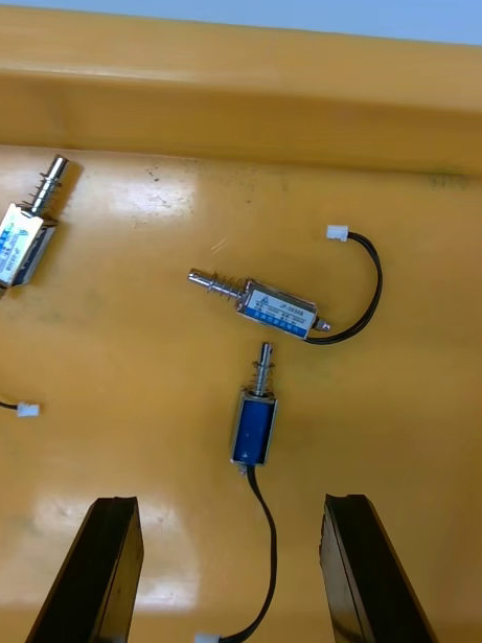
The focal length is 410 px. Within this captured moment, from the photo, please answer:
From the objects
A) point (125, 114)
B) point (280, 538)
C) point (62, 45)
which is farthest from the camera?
point (280, 538)

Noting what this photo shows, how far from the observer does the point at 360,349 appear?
18.2cm

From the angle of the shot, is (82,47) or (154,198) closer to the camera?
(82,47)

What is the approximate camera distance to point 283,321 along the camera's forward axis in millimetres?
163

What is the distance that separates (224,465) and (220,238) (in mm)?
103

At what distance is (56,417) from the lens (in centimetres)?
18.2

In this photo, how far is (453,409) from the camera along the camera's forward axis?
0.189 metres

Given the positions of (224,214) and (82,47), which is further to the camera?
(224,214)

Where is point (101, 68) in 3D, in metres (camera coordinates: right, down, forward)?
(-0.036, -0.066, 0.104)

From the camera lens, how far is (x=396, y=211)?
0.562ft

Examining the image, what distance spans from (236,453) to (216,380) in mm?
32

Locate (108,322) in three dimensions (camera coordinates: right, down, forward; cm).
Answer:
(-5.7, 0.0, 17.5)

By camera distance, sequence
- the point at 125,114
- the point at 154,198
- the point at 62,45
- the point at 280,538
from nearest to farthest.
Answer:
the point at 62,45 < the point at 125,114 < the point at 154,198 < the point at 280,538

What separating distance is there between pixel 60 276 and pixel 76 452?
80 mm

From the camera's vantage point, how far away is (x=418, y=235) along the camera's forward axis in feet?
0.570

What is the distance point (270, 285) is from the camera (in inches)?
6.88

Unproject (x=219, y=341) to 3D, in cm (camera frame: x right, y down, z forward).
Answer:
(-1.0, 0.9, 17.9)

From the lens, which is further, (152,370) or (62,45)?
(152,370)

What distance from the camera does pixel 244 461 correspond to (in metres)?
0.175

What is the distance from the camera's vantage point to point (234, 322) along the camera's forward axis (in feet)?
0.582

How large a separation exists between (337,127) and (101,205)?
9.6 cm

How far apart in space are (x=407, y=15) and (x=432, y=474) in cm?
19.7

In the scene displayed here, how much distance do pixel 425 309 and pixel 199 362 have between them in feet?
0.332
